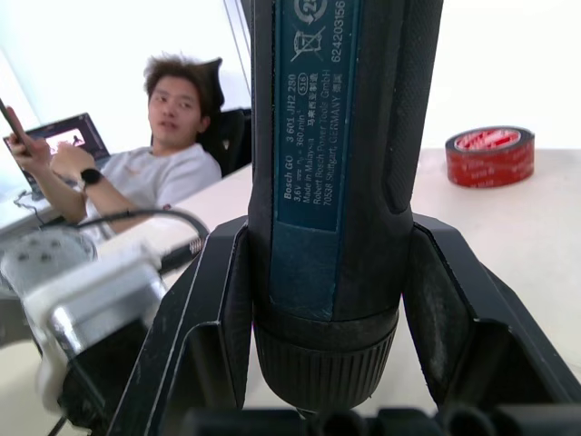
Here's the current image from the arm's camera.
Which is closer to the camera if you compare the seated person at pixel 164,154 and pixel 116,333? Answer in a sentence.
In the comparison between the seated person at pixel 164,154 and pixel 116,333, the closer to the camera is pixel 116,333.

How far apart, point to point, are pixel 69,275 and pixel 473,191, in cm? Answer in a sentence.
Pixel 69,275 and pixel 473,191 sit about 39.8 cm from each other.

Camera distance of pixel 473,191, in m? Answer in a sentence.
The z-distance from the camera to pixel 473,191 is 0.399 m.

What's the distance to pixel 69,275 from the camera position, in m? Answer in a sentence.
Relative to the camera, pixel 69,275 sits at a depth of 0.127 m.

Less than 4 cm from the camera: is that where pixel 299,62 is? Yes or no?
No.

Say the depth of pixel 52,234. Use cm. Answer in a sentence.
The z-distance from the camera to pixel 52,234 is 19.8 cm.

